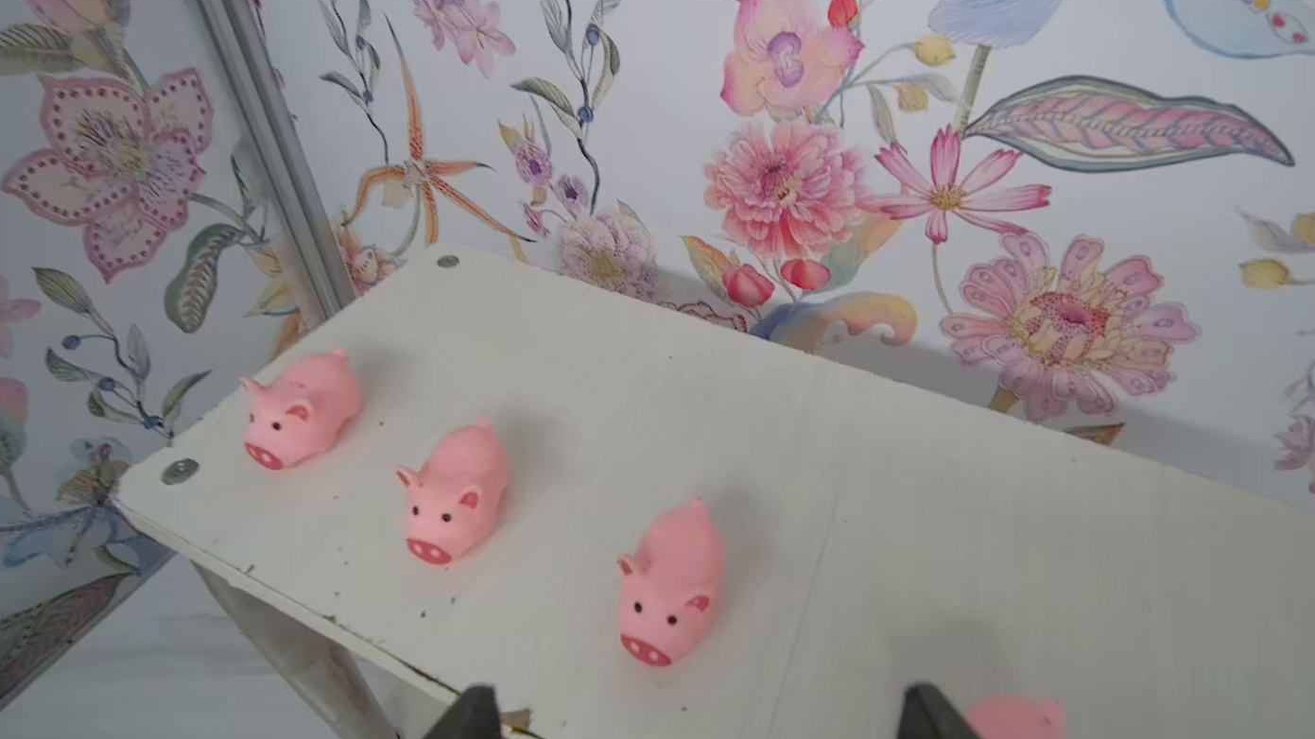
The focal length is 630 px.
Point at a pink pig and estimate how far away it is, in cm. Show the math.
Position in the image: (312, 400)
Endpoints: (287, 370), (314, 455)
Span in the image = sqrt((314 - 287)^2 + (455 - 370)^2) = 89 px
Real span: about 3.4 cm
Depth = focal length * real span / span in the image = 630 * 3.4 / 89 = 24.1 cm
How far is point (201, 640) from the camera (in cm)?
55.0
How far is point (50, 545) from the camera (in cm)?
55.8
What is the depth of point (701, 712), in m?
0.196
